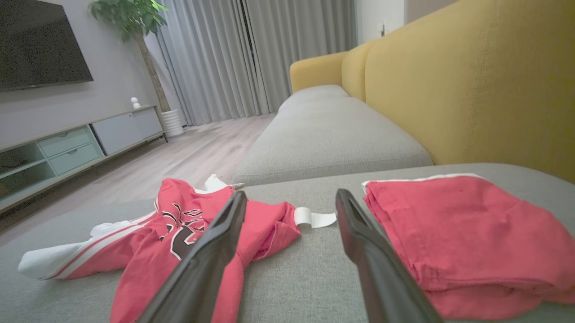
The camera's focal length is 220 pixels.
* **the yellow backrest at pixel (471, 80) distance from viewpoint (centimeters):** 44.9
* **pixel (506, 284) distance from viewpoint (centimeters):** 15.4
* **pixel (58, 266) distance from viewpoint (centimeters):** 25.8
